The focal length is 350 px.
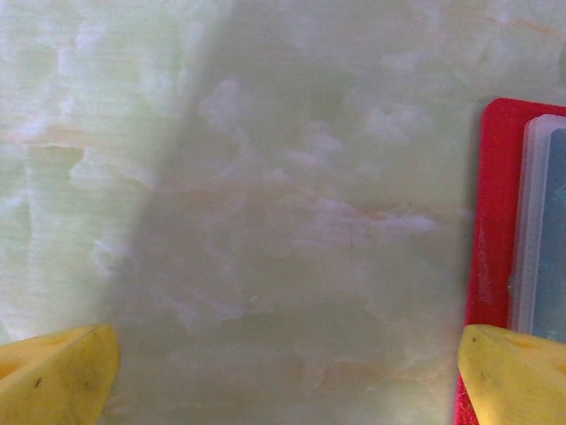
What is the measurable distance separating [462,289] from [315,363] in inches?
1.88

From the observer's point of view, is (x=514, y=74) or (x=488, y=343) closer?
(x=488, y=343)

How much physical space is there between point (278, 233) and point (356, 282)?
1.04 inches

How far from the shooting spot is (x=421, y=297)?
0.10 m

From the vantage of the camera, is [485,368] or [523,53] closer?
[485,368]

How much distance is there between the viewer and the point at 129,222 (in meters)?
0.10

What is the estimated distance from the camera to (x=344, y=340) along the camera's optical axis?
0.322ft

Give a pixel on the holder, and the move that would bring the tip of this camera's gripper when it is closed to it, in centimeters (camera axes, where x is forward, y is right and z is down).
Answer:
[491,221], offset (0.5, 6.0, -2.7)

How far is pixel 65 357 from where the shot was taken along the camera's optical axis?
7.3 cm

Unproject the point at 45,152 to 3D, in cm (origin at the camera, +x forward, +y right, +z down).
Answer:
(9.8, -6.8, -1.7)

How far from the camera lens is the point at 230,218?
0.325 feet

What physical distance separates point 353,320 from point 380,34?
8.6 centimetres

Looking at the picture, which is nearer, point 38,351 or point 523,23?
point 38,351

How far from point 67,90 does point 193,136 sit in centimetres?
3.9

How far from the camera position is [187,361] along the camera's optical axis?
0.314 feet

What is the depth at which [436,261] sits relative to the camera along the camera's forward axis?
0.331ft

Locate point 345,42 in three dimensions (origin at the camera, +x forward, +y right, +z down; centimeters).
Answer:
(10.4, 1.9, -5.1)

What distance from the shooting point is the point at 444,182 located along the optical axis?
0.10 metres
